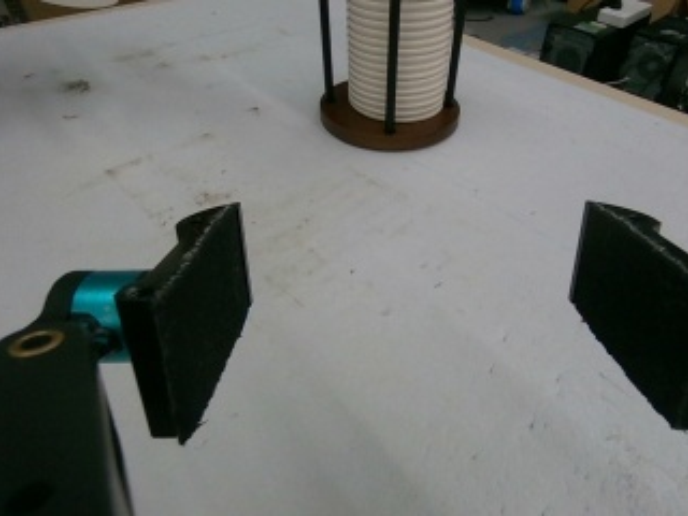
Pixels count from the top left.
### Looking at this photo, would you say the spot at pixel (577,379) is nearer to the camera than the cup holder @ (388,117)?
Yes.

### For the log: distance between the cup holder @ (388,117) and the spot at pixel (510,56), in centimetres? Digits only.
22.0

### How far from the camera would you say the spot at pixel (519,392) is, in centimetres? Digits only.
18.9

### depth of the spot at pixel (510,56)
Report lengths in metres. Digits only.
0.452

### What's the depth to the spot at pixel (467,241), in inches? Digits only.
10.1

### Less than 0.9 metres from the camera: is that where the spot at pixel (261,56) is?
Yes.

